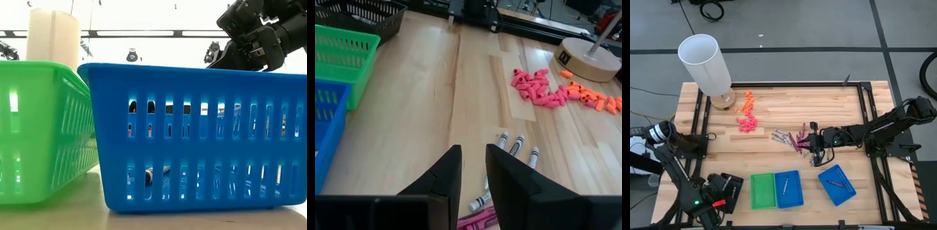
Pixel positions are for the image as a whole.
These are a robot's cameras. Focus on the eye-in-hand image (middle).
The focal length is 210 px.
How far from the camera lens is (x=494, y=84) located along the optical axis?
37.4 cm

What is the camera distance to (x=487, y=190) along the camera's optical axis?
0.232m

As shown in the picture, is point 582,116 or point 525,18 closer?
point 582,116

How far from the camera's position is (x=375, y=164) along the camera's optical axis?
217 mm

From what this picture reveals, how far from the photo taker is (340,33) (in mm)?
278

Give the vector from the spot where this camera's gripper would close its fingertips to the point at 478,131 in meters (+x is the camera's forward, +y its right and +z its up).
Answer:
(0.178, 0.010, -0.004)

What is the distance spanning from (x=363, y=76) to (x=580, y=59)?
43.3 centimetres

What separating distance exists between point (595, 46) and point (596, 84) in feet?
0.295

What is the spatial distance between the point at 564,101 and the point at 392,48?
1.075 feet

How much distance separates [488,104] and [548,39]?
13.63 inches

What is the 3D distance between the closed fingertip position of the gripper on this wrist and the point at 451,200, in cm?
4.3

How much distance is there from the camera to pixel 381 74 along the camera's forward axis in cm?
31.9

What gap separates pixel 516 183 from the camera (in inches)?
2.84

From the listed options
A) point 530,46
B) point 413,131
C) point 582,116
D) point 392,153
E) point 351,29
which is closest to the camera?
point 392,153

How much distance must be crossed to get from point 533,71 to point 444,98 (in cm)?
22.2

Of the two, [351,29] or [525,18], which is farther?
[525,18]

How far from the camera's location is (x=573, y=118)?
36.4 centimetres

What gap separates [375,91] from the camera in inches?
11.45

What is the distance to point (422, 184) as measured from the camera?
63 mm

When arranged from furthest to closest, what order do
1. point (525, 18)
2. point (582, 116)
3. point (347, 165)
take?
point (525, 18)
point (582, 116)
point (347, 165)

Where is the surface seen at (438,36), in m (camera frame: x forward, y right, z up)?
(0.448, -0.065, 0.170)

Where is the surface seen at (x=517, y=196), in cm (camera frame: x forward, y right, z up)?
(7.2, 1.7, -2.8)

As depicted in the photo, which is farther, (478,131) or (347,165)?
(478,131)

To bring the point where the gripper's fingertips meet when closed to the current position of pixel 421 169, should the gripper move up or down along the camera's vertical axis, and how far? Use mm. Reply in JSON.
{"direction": "down", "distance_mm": 41}

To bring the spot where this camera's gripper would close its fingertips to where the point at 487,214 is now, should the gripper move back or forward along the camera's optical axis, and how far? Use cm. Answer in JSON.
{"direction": "forward", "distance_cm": 9.6}

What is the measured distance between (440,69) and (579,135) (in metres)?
0.254

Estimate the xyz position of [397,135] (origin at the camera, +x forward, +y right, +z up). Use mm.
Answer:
(250, -87, -26)
